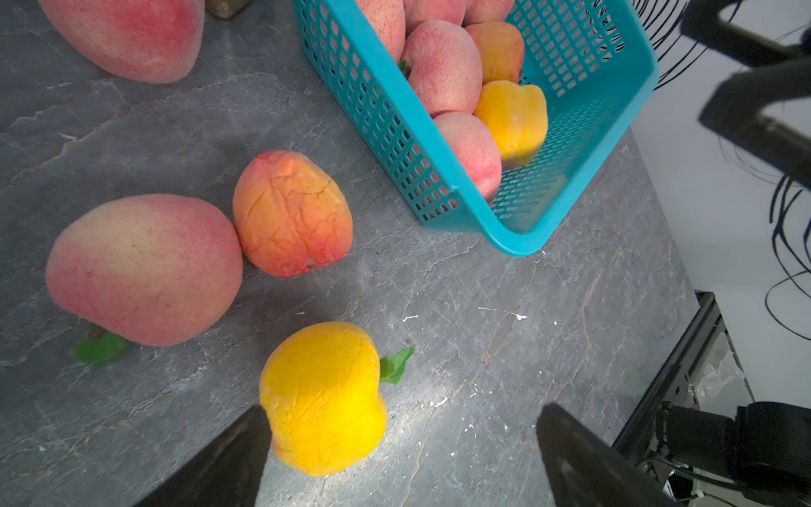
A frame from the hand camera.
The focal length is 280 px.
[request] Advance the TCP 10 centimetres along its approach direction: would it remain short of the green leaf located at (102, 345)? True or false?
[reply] False.
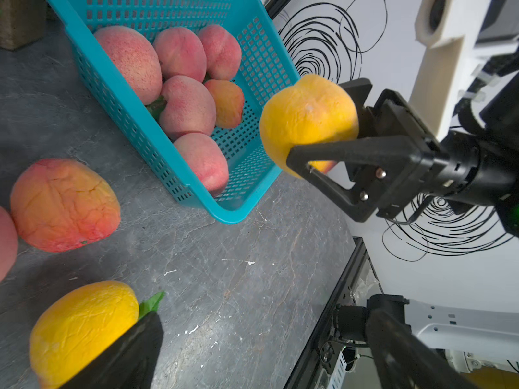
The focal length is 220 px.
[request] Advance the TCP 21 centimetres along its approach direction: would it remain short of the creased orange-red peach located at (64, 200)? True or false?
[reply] False.
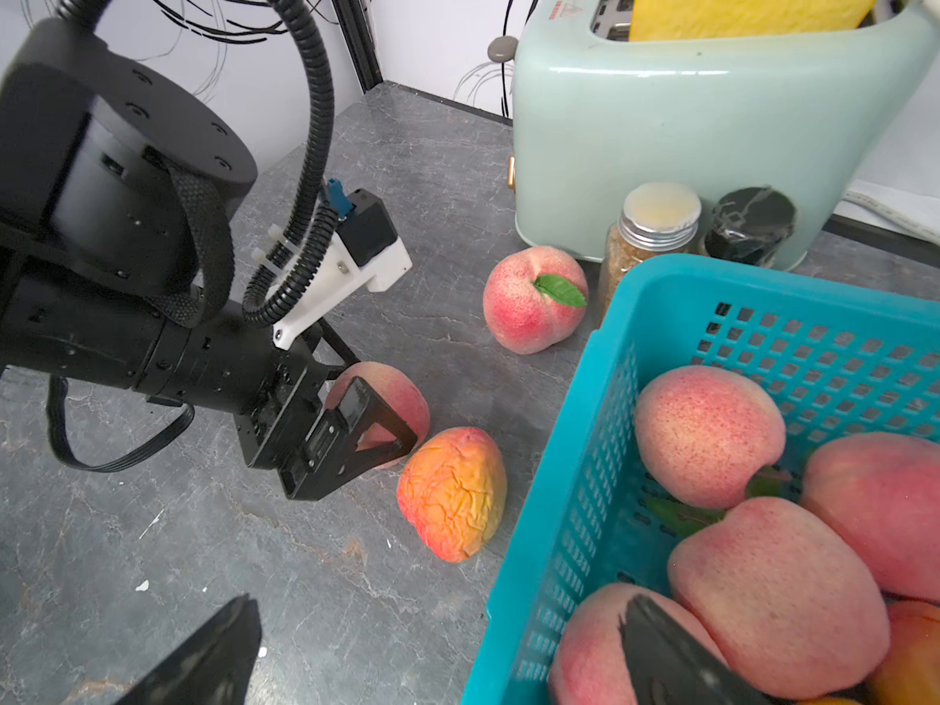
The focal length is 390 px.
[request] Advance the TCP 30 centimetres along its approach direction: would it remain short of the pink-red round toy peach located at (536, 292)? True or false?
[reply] False.
